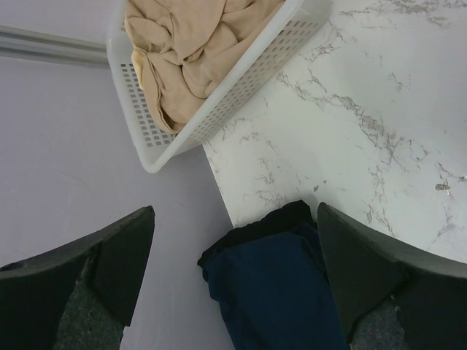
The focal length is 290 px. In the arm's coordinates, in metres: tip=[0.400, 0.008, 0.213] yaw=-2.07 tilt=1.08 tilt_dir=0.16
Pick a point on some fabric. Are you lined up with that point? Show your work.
Fabric: at (188, 41)
Going straight down, the gripper lands at: (387, 179)
Offset right in the picture ~ -0.214 m
Offset up in the picture ~ 0.165 m
Picture right, in the arm's axes = (cos(yaw), sin(yaw)) = (cos(-2.07), sin(-2.07)) = (-0.479, -0.878)
Picture up, in the arm's axes = (-sin(yaw), cos(yaw)) = (0.878, -0.479)
Move = offset right * picture right + offset up * picture up = -0.214 * (-0.479, -0.878) + 0.165 * (0.878, -0.479) = (0.247, 0.109) m
Target = tip + move = (0.400, 0.008) + (0.247, 0.109) = (0.647, 0.117) m
Distance to move = sqrt(0.247**2 + 0.109**2) = 0.270 m
Lined up (within 0.02 m)? 0.270 >= 0.02, so no
